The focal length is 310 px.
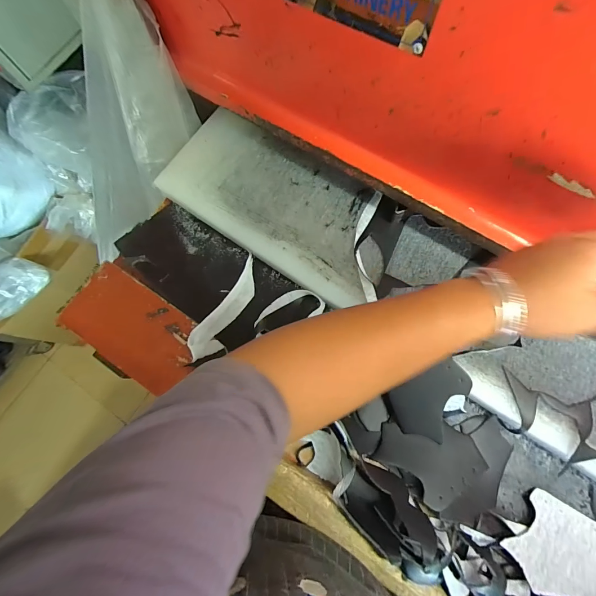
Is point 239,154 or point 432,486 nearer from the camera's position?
point 432,486

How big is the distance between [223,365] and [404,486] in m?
0.300

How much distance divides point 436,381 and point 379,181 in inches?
10.49

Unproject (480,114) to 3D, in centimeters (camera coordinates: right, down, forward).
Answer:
(16.5, -16.6, 28.4)

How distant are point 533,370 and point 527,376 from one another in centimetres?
1.1

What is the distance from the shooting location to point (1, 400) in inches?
47.47

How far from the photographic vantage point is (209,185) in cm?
47.6

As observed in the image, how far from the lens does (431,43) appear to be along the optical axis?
257mm

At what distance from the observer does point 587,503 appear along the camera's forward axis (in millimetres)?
392

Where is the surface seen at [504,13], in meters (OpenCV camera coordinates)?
(0.144, -0.199, 0.219)

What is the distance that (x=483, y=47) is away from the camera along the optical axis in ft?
0.794

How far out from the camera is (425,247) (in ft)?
1.473

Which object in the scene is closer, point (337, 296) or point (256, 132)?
point (337, 296)

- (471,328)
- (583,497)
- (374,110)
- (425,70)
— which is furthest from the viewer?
(583,497)

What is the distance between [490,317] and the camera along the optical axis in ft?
0.774

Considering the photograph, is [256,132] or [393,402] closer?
[393,402]

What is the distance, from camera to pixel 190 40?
16.65 inches

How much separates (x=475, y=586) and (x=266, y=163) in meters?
0.586

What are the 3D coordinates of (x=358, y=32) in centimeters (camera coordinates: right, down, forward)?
(5.5, -24.1, 28.5)

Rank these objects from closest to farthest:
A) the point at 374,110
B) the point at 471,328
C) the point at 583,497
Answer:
the point at 471,328 < the point at 374,110 < the point at 583,497

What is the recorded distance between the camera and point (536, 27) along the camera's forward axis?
0.214 metres

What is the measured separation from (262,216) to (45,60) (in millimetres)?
796

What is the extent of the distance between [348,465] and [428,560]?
0.115m
